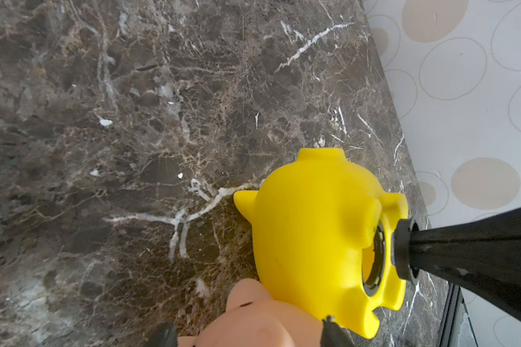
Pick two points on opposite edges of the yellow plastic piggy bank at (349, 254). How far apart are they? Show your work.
Real size ≈ 12.2 cm
Edge pixels: (259, 189), (404, 294)
Size in pixels = √((404 − 259)² + (294 − 189)²) = 179 px
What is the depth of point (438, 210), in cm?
59.7
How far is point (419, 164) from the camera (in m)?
0.592
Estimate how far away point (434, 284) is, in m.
0.506
